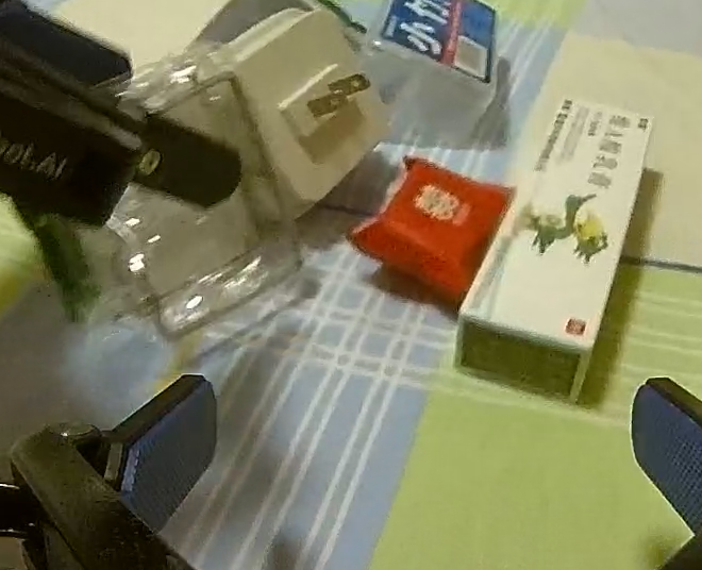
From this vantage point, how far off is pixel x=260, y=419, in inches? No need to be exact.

9in.

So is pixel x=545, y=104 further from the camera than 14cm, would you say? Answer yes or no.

Yes.

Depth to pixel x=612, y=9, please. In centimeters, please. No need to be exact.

42cm.

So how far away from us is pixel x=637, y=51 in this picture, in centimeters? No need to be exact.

38cm.

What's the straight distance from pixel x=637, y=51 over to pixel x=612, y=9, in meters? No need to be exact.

0.05m.

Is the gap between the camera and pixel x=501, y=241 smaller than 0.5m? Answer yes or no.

Yes.

